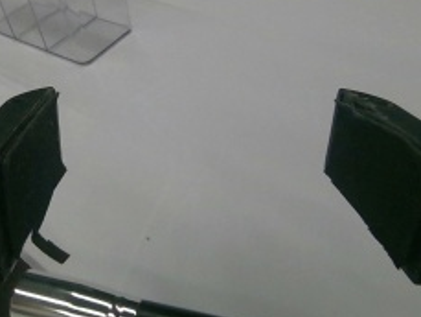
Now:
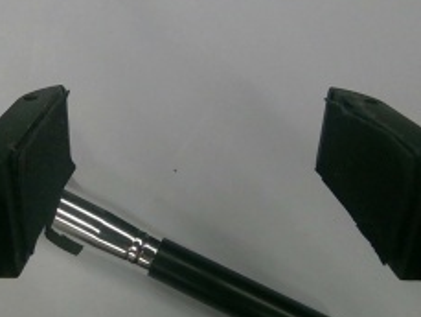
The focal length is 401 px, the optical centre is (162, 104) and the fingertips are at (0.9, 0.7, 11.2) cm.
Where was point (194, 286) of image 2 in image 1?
out of view
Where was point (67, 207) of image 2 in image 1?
[33, 286]
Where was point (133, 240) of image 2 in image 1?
[109, 307]
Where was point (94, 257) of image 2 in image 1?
out of view
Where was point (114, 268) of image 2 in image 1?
out of view
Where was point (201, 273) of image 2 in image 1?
out of view
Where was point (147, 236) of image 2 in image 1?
[125, 300]
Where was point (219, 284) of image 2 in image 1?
out of view
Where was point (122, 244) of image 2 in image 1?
[98, 312]
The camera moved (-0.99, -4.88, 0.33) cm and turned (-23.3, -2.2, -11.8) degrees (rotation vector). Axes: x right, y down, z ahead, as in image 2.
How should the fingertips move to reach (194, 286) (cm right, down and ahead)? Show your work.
In image 1: out of view, so can't triangulate
Depth by eye ≈ 15.5 cm
Right of the camera = (x - centre x) · depth / focal length = (194 - 162) · 15.5 / 401 = 1.2 cm
Down from the camera = (y - centre y) · depth / focal length = (286 - 104) · 15.5 / 401 = 7.0 cm
From the fingertips = (right, down, depth) - fingertips = (1.2, 7.0, 15.5) - (0.9, 0.7, 11.2) = (0.3, 6.3, 4.3) cm
Between the fingers? no
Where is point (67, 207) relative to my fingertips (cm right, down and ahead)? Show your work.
In image 1: (33, 286)
Lens distortion: small
Without the rotation = (33, 286) rotated by (23.3, 2.2, 11.8) degrees = (44, 87)
Disparity in y = 87 - 207 = -120 px
Pixels from centre = 87 - 104 = -17 px
Depth = (focal length · move down - pixels from centre · move ahead) / disparity = (401 · (-4.88) - (-17) · 0.33) / (-120) = (-1956.88 - (-5.61)) / (-120) = -1951.27 / (-120) = 16.3 cm
Right of the camera = (x - centre x) · depth / focal length = (67 - 162) · 16.3 / 401 = -3.9 cm
Down from the camera = (y - centre y) · depth / focal length = (207 - 104) · 16.3 / 401 = 4.2 cm
From the fingertips = (right, down, depth) - fingertips = (-3.9, 4.2, 16.3) - (0.9, 0.7, 11.2) = (-4.8, 3.5, 5.1) cm
Between the fingers? no
